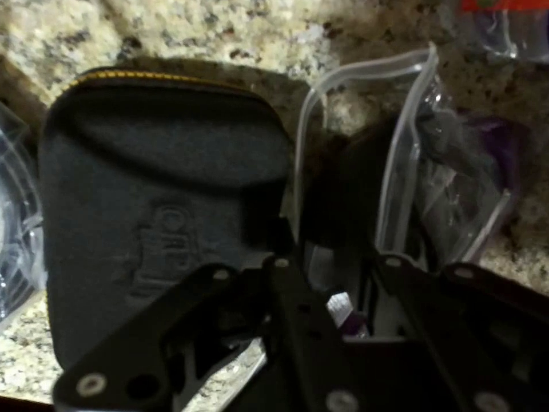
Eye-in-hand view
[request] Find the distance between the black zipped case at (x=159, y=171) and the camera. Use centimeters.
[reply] About 15.1cm
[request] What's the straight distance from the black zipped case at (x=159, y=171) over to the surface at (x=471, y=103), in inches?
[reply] About 7.2in
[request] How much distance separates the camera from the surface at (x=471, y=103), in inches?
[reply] About 9.5in
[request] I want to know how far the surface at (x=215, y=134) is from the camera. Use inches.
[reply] About 6.0in
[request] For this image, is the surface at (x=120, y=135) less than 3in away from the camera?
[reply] No
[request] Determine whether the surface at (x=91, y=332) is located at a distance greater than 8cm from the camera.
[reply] Yes
